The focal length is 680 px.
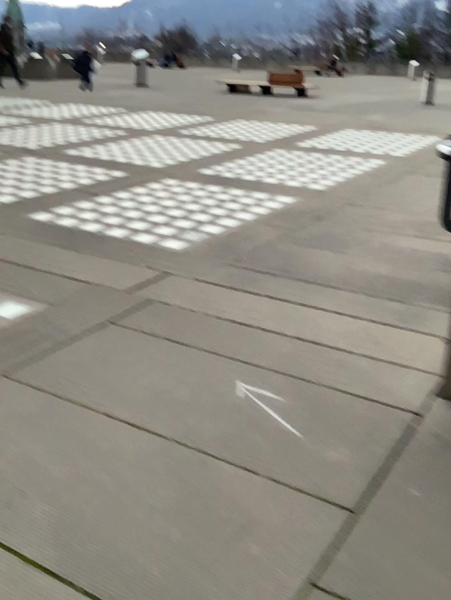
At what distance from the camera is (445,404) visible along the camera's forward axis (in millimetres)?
2981

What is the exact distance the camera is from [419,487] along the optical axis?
2.38m

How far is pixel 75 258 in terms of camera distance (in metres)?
4.32

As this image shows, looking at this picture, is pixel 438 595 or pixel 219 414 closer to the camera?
pixel 438 595

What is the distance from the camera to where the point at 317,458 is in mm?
2491

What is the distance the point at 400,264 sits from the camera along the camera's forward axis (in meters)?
4.51

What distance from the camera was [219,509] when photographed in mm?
2212

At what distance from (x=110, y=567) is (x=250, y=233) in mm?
3302

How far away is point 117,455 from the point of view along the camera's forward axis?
8.10 feet

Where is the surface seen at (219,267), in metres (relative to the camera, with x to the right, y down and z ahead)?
(-0.04, -0.21, 4.34)

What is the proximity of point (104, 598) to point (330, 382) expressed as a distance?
5.07 ft

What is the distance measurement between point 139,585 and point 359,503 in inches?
30.9

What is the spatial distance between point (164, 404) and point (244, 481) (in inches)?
23.3

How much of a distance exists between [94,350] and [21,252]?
1.38 meters

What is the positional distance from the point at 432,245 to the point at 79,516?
3498mm

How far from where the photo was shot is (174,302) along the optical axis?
12.6ft

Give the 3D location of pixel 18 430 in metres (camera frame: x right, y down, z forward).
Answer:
(-0.80, 0.50, 2.61)

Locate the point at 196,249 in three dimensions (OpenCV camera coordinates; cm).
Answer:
(-20, -35, 462)

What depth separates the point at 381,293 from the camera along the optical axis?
13.4 ft
